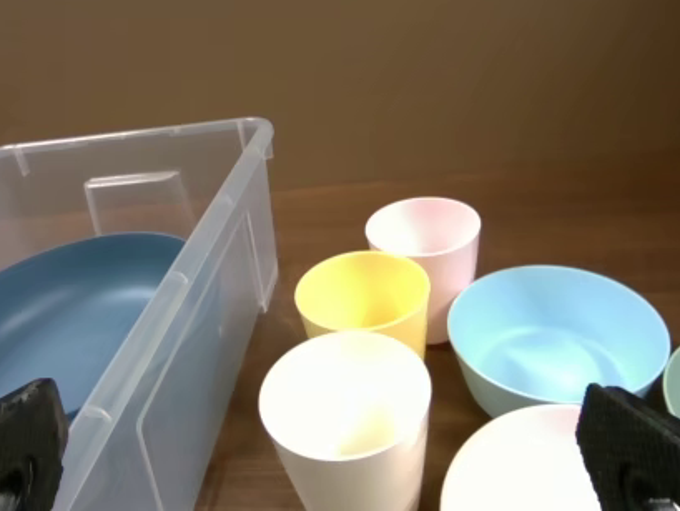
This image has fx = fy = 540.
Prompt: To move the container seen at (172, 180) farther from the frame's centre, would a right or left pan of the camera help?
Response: right

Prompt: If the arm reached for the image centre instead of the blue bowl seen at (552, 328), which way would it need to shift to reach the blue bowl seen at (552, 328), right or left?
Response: right

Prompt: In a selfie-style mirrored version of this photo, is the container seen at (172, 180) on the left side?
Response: no

